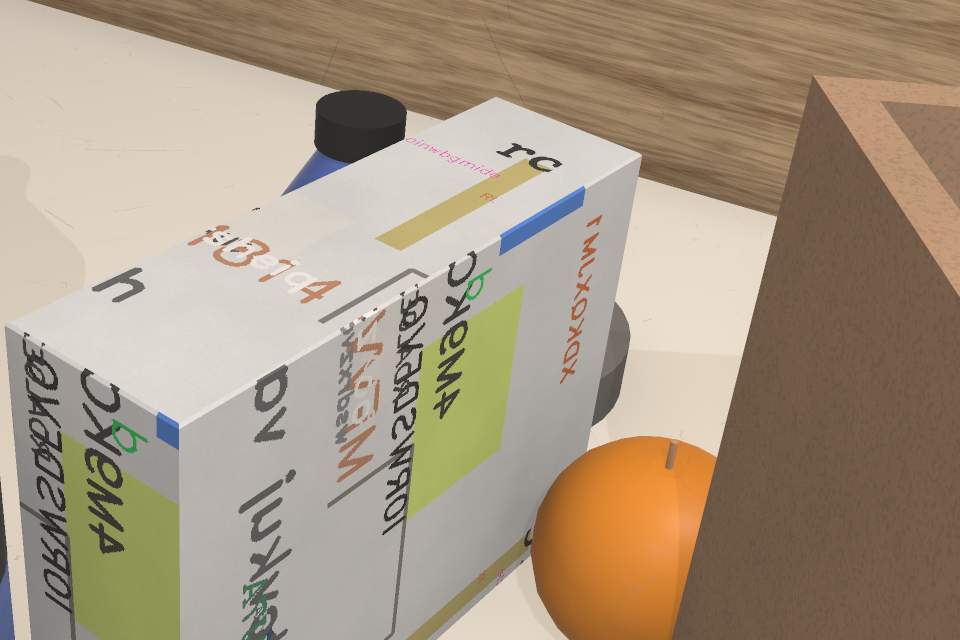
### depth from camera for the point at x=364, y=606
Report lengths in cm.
41.1 cm

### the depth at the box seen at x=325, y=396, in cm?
34.7 cm

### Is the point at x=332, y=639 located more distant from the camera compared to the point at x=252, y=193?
No

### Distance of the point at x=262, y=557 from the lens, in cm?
35.3 cm

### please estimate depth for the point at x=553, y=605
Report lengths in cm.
44.4 cm

